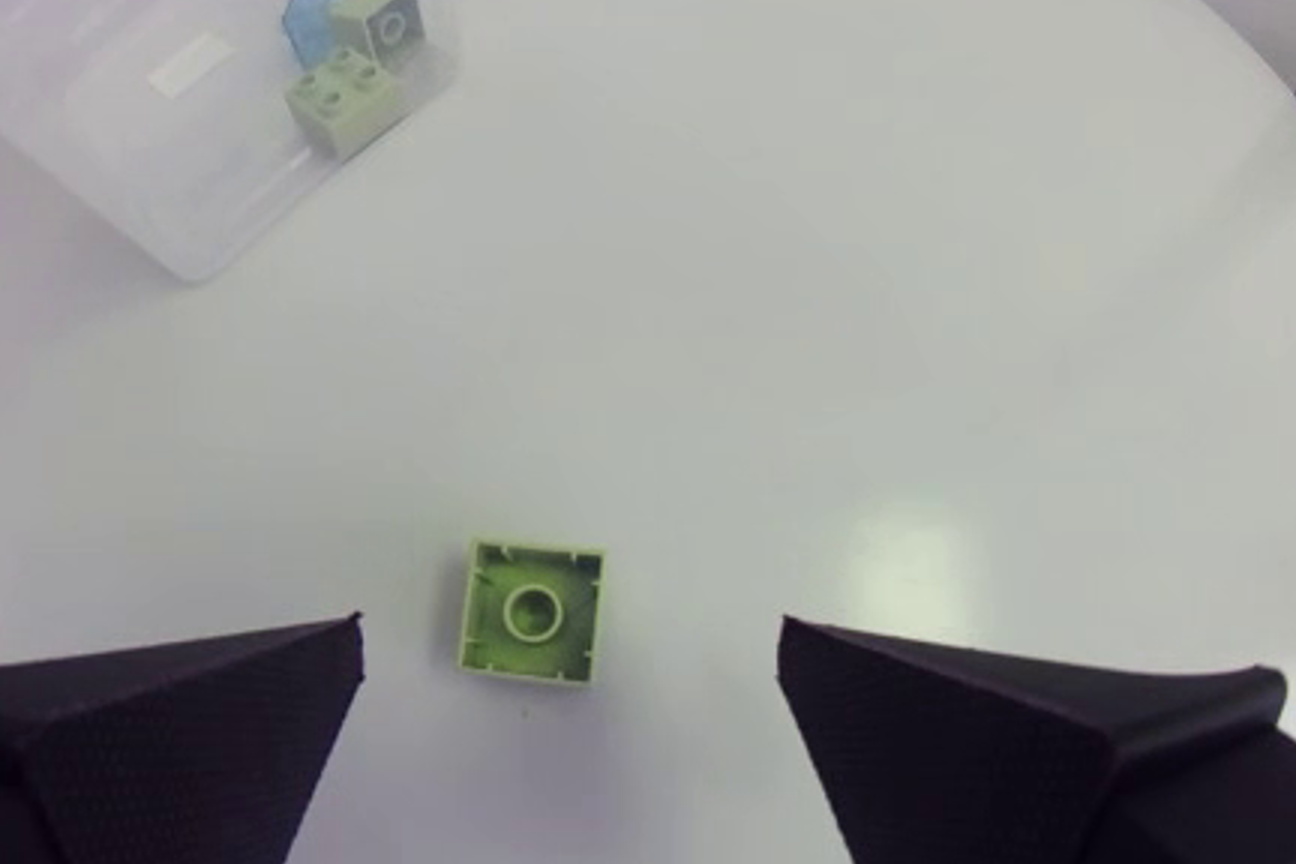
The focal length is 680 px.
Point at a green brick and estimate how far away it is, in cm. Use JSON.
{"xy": [529, 625], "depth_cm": 15.7}
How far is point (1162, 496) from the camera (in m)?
0.171
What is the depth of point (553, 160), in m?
0.217
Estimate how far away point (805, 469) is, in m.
0.182
